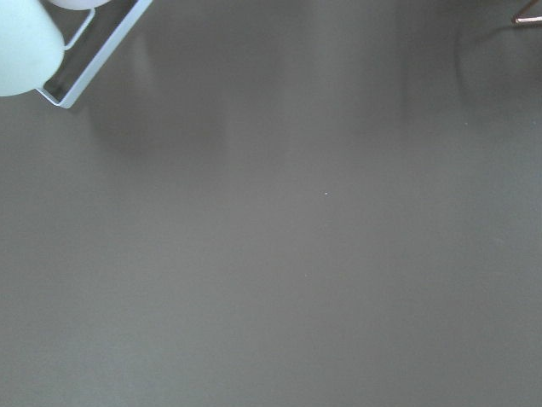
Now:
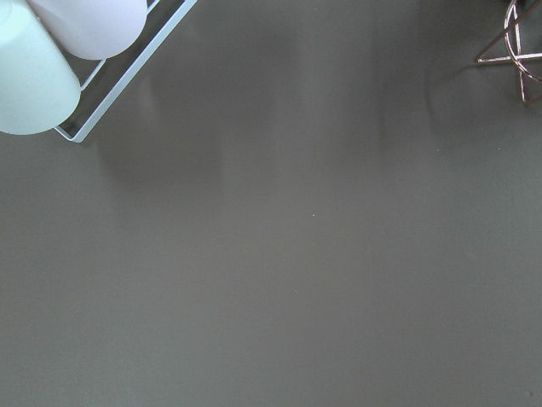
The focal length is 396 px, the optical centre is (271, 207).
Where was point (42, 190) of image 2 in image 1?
[26, 161]
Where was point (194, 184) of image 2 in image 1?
[195, 156]
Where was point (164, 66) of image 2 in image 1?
[162, 22]
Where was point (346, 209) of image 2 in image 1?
[363, 186]
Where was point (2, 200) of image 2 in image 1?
out of view
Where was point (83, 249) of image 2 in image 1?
[74, 226]
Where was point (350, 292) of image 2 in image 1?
[365, 276]
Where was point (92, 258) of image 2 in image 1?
[83, 236]
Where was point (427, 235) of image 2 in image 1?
[450, 215]
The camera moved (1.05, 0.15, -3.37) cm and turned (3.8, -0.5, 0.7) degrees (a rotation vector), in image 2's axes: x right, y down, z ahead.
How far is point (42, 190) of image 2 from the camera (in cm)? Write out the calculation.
Match in image 1: (26, 161)
Lens distortion: small
With the camera's turn undone = (26, 161) rotated by (-3.8, 0.5, -0.7) degrees = (32, 191)
Parallax in x = 32 - 42 = -10 px
Pixels from centre = 32 - 271 = -239 px
Depth = (focal length × move right - pixels from centre × move ahead) / parallax = (396 × 1.05 - (-239) × (-3.37)) / (-10) = (415.8 - 805.43) / (-10) = -389.63 / (-10) = 39.0 cm
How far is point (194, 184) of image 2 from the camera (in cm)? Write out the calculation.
Match in image 1: (195, 156)
Lens distortion: small
With the camera's turn undone = (195, 156) rotated by (-3.8, 0.5, -0.7) degrees = (199, 183)
Parallax in x = 199 - 194 = 5 px, too small to triangulate
Depth ≈ 38.0 cm
